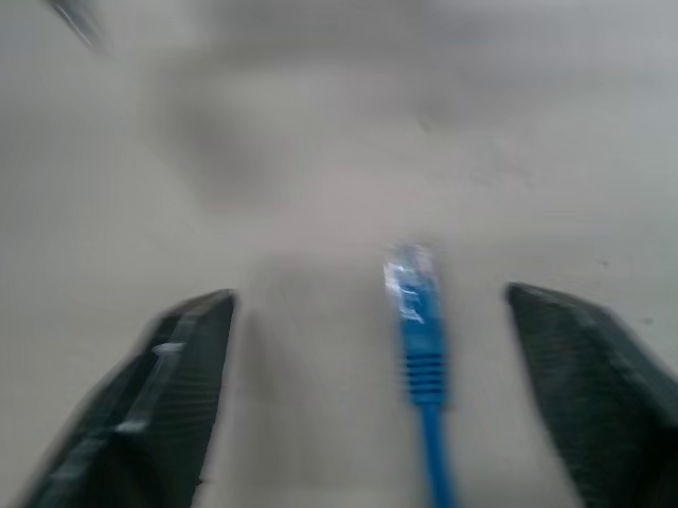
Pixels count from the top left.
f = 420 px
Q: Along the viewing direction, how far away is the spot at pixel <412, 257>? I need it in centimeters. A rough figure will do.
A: 12
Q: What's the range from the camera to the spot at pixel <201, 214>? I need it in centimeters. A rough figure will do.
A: 13
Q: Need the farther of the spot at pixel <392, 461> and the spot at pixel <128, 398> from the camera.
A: spot at pixel <392, 461>
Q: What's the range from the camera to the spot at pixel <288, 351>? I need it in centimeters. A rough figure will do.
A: 11
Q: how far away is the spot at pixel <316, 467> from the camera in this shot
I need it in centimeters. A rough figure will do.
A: 10
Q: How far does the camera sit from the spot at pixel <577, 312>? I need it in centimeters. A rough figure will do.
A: 7
